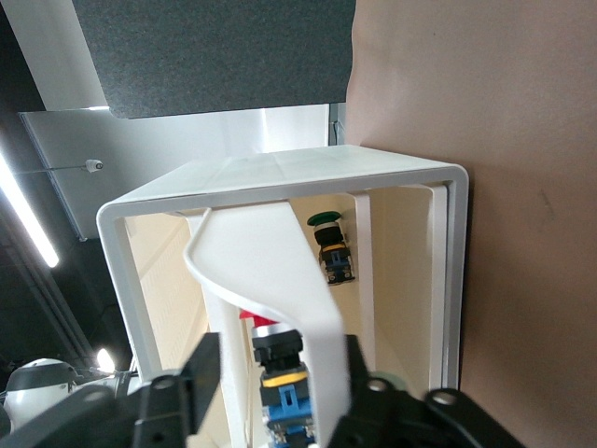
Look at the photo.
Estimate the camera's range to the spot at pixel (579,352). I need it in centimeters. 20.5 centimeters
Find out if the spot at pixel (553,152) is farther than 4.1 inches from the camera yes
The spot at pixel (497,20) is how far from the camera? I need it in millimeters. 246 millimeters
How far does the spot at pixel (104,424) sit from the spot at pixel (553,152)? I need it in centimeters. 25.1 centimeters
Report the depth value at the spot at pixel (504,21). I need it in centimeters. 24.0 centimeters
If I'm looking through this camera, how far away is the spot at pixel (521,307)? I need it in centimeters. 24.9 centimeters
